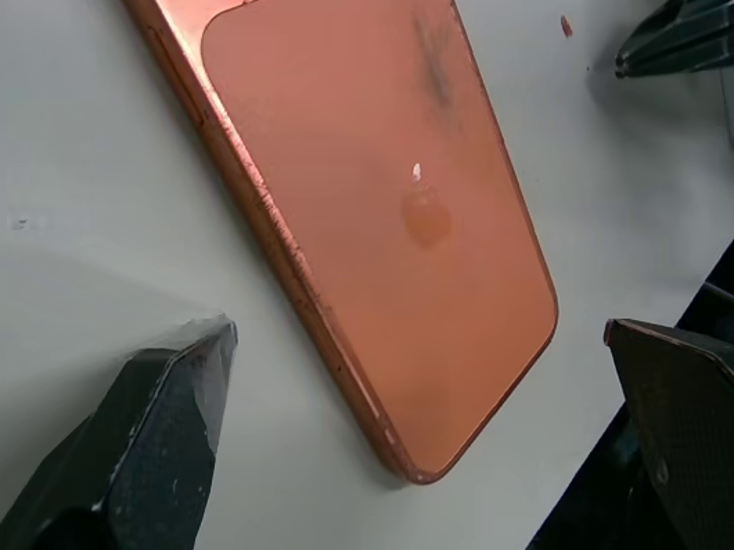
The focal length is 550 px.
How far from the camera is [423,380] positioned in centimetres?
12.4

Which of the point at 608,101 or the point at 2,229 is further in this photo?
the point at 608,101

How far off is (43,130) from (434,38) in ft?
0.273

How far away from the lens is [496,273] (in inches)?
5.53

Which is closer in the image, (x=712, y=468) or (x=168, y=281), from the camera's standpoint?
(x=712, y=468)

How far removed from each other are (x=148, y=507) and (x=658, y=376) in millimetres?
75

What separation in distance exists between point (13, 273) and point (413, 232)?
0.250 feet

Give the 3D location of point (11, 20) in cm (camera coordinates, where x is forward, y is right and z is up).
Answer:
(8.4, -5.4, 3.9)

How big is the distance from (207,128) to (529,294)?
95 mm

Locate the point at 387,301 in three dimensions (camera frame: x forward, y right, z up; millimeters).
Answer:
(117, 4, -6)

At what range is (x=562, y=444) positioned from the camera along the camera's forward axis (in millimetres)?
172

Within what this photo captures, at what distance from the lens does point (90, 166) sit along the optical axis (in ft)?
0.297

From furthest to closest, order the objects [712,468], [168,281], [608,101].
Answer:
1. [608,101]
2. [168,281]
3. [712,468]

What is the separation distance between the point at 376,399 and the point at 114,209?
0.206 ft

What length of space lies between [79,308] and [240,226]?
0.032 m

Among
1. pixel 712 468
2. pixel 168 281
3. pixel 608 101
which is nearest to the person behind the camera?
pixel 712 468

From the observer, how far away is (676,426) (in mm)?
78

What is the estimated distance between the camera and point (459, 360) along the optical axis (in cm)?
13.1

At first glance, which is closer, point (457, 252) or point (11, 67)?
point (11, 67)

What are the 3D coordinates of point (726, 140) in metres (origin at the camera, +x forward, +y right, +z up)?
(0.248, 0.161, 0.060)

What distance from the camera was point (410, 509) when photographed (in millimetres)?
131

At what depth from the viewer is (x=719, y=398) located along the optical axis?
0.069 m

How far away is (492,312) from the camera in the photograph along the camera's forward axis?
0.457 feet
